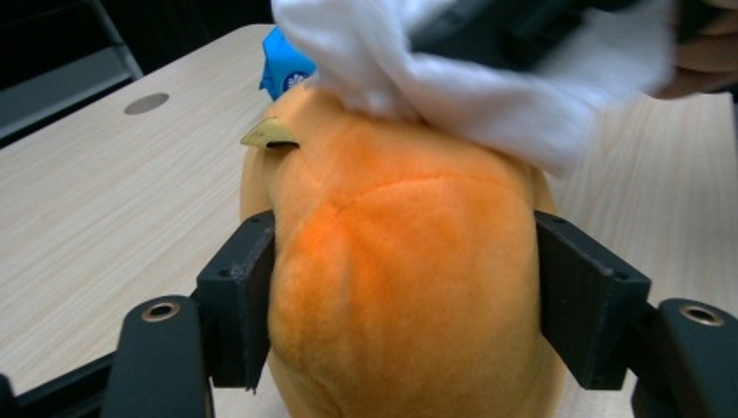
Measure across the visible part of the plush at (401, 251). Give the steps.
Physical size ≈ 5.5 cm
Endpoints: (277, 251), (536, 251)
Size in pixels = 536 - 277 = 259 px
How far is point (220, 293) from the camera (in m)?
0.068
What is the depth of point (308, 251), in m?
0.071
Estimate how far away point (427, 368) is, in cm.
7.2
